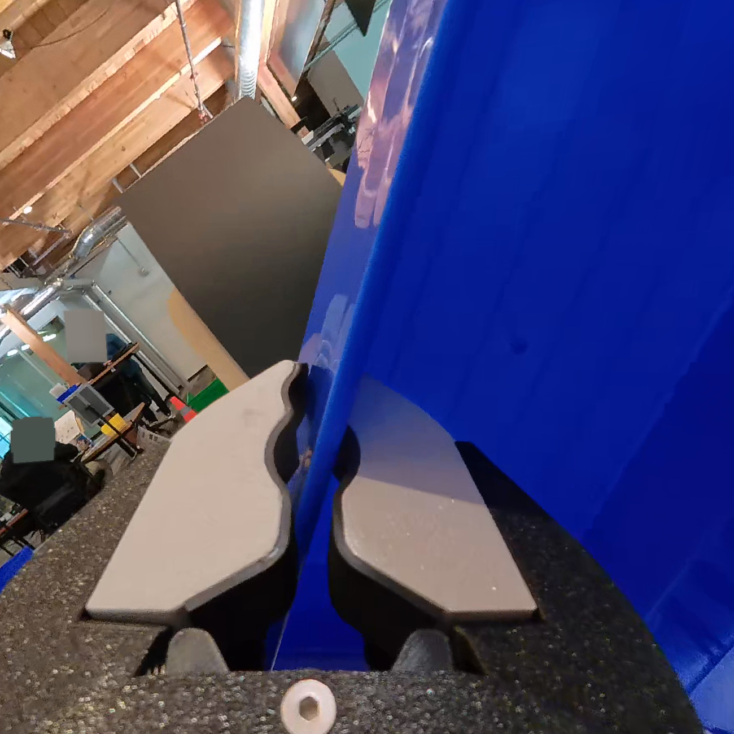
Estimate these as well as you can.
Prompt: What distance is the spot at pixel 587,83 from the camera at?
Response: 18.0 cm

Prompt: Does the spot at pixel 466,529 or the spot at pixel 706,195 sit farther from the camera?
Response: the spot at pixel 706,195

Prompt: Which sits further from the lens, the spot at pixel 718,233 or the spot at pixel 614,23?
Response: the spot at pixel 718,233

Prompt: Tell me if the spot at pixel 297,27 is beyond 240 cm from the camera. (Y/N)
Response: Y

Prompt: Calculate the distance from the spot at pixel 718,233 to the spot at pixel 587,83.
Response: 8.7 cm

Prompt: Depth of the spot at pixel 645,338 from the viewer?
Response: 22.4 cm

